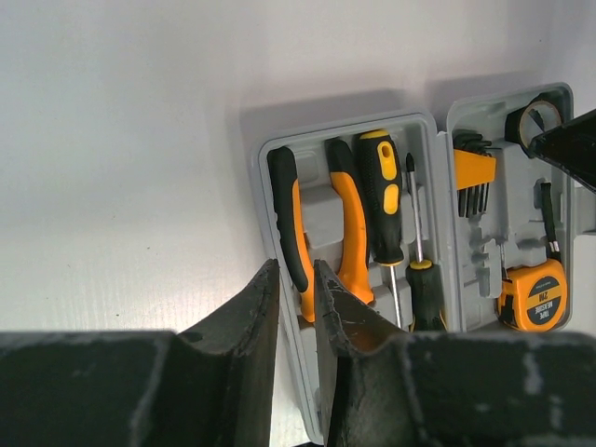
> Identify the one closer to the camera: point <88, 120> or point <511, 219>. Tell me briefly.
Looks like point <88, 120>.
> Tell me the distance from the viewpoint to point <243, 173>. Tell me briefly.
Close to 21.0 centimeters.
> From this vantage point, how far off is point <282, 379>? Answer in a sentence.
I'd say 24.0 centimeters.
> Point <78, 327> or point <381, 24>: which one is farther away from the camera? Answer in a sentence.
Point <381, 24> is the farther one.
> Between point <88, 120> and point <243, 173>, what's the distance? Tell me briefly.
About 8.2 centimeters.
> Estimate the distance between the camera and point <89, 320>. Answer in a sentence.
It's roughly 19.2 centimeters from the lens.
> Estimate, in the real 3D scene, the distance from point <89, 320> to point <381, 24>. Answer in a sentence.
That's roughly 24.4 centimeters.
